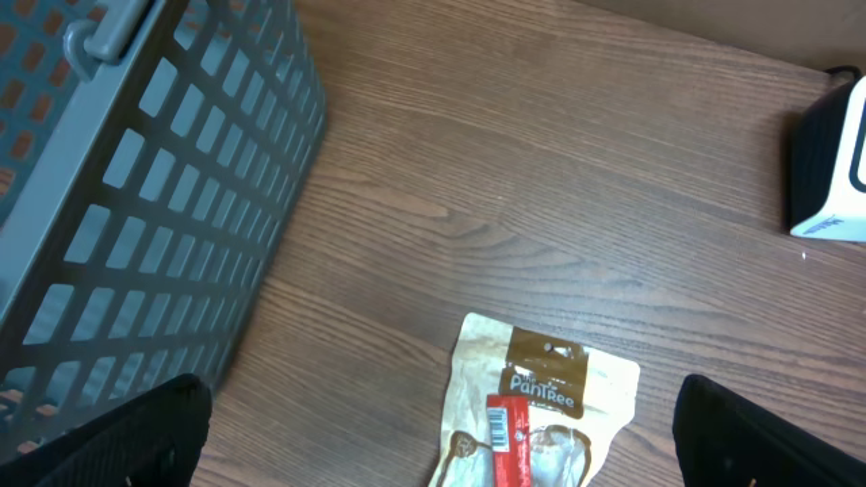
With the gripper as reference, the snack bag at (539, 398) sits to the right.
Only counting the approach direction, the snack bag is forward of the fingertip plane by 19cm.
The grey slatted basket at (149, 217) lies roughly 19cm from the fingertips.
